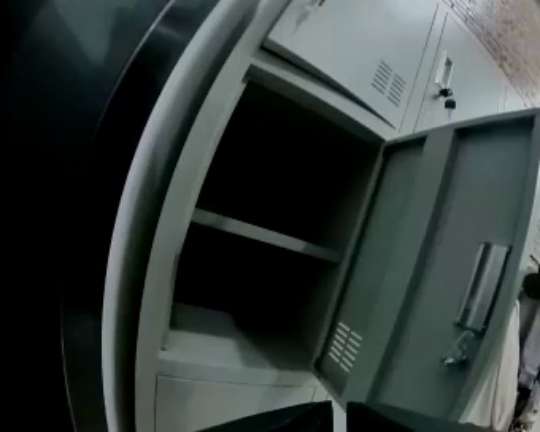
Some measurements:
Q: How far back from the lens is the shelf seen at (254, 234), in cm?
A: ~32.8 cm
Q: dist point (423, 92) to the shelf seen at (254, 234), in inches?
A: ~16.4 in
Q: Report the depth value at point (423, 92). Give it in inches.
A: ~15.8 in
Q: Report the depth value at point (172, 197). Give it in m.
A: ~0.310 m
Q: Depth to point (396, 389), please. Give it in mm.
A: ~182 mm
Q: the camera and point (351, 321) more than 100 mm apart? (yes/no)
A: yes
